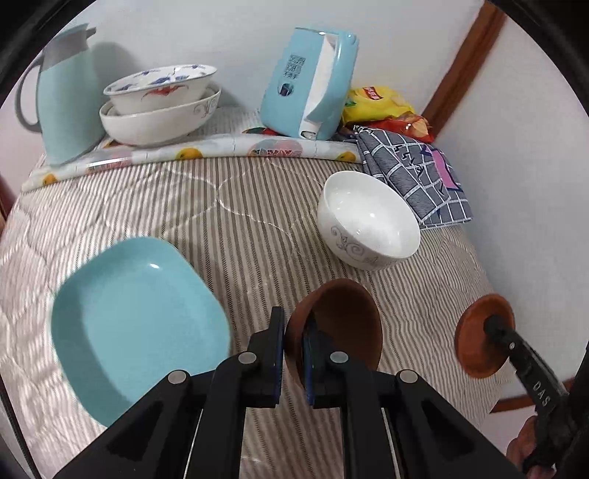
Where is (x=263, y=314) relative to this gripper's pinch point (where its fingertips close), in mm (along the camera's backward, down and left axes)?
(-70, 18, 25)

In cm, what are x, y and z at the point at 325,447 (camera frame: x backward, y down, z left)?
(-14.8, 17.2, -3.1)

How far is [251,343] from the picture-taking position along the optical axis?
9.0cm

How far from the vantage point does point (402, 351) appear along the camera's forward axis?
215 millimetres

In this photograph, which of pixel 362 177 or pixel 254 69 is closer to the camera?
pixel 362 177

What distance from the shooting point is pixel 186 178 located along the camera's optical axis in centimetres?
25.5

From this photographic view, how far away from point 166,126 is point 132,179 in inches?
3.22

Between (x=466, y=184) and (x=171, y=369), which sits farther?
(x=466, y=184)

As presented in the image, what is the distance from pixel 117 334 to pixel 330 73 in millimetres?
367

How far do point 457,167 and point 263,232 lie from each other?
599 mm

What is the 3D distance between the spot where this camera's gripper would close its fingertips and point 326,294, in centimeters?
2.5

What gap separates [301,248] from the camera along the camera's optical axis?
247 mm

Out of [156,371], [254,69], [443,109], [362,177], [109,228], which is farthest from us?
[443,109]

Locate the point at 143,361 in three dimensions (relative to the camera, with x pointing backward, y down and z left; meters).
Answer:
(-0.140, 0.085, 0.119)

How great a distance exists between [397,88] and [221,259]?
1.941ft

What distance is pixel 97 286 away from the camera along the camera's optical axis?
5.71 inches

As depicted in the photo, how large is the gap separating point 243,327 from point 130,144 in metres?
0.29

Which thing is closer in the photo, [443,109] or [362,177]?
[362,177]

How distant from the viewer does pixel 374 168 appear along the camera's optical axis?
319mm

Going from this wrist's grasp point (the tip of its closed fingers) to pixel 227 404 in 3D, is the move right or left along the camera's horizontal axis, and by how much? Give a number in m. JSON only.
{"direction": "left", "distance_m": 0.018}

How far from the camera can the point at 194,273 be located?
0.539 ft

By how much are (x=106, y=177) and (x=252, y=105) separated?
12.73 inches

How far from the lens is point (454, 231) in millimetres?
372

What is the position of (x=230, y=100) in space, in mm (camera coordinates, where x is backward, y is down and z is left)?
(-372, -320, 122)

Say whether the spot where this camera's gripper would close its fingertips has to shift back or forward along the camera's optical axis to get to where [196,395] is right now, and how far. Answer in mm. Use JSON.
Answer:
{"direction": "back", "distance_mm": 69}

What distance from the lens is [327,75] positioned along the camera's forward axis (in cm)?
22.7

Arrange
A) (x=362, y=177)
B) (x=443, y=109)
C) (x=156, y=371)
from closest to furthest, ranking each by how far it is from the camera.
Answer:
(x=156, y=371), (x=362, y=177), (x=443, y=109)
